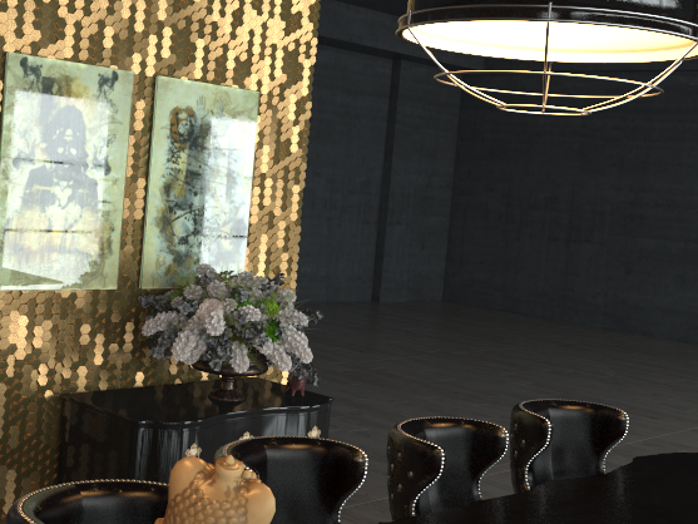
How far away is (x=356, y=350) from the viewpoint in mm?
12430

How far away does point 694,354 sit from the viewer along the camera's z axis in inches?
590

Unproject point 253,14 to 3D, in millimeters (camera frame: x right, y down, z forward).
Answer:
(-513, -1337, 5939)

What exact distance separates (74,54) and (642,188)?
12716 millimetres

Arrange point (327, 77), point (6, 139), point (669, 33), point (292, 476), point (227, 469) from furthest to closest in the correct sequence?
point (327, 77) → point (6, 139) → point (292, 476) → point (669, 33) → point (227, 469)

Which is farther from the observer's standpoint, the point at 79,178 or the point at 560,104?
the point at 560,104

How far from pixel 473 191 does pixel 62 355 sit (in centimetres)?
1373

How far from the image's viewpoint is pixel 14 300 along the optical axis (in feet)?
16.4

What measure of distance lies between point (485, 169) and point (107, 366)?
44.1 feet

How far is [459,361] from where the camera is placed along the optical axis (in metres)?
12.4

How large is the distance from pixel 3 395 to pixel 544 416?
8.17 feet

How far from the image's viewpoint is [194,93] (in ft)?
18.5

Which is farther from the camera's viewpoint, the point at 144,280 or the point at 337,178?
the point at 337,178

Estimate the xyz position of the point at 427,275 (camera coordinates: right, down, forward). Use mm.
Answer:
(1285, 211, 18485)

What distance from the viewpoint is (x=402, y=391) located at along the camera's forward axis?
10218mm

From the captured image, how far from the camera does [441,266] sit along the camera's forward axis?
18.7 metres

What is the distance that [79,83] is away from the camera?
16.8ft

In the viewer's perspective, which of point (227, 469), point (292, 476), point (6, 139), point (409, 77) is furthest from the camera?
point (409, 77)

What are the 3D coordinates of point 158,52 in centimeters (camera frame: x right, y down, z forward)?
(-95, -105, 548)

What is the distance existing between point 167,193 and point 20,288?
0.95 metres

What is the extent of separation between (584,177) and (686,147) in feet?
5.28

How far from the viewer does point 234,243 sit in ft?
19.7

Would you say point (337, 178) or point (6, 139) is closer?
point (6, 139)
